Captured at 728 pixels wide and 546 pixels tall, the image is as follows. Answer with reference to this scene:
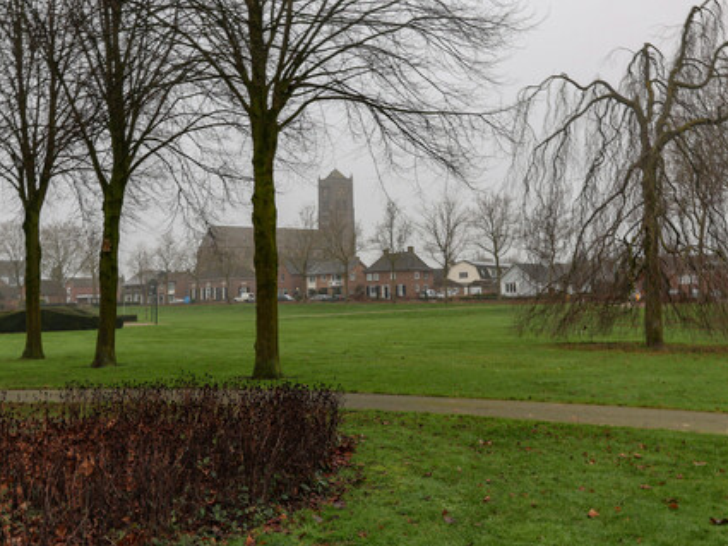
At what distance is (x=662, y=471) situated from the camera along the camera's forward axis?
711cm

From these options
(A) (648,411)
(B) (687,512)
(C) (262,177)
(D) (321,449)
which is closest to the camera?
(B) (687,512)

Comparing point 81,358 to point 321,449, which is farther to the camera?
point 81,358

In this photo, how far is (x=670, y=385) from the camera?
1318 cm

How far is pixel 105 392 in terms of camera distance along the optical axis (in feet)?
32.1

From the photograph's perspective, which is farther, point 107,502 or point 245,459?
point 245,459

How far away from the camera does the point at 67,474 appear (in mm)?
5150

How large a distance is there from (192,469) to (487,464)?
343 centimetres

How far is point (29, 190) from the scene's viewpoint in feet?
62.6

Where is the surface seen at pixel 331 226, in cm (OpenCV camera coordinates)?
(-379, -526, 7554)

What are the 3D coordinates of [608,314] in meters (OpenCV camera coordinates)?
(7.15, 1.22, 19.33)

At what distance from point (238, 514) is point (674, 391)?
32.3 feet

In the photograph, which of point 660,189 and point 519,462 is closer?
point 519,462

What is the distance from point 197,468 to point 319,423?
166cm

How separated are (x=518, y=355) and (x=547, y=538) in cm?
1481

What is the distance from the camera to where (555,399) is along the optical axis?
38.1 ft

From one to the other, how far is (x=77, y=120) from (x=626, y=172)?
1470 centimetres

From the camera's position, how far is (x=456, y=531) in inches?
213

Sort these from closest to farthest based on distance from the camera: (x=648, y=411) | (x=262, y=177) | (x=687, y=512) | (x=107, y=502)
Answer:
(x=107, y=502), (x=687, y=512), (x=648, y=411), (x=262, y=177)

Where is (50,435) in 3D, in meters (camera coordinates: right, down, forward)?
(-3.49, 1.82, 7.13)

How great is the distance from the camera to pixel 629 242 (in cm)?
1906

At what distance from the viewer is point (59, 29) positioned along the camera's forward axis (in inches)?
451

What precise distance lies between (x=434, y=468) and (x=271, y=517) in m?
2.27
